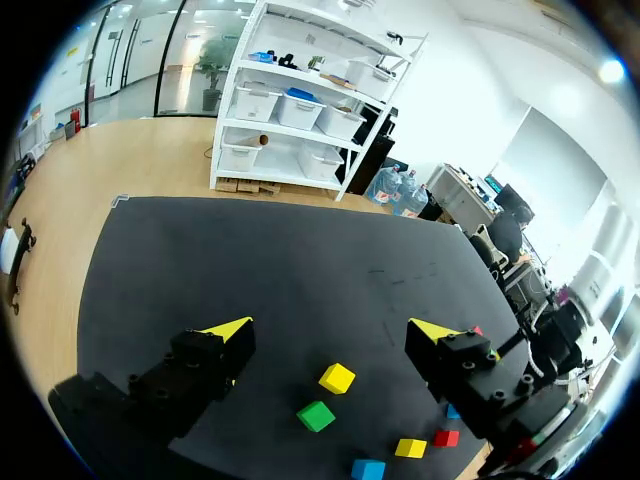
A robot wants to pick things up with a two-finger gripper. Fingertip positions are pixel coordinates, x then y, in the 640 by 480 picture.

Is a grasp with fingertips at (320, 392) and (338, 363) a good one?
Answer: Yes

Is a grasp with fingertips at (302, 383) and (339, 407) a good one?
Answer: No

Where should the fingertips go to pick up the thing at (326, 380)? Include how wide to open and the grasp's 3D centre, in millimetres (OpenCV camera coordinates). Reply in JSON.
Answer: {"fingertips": [[317, 369], [349, 389]], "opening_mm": 53, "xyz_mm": [5, 178, 235]}

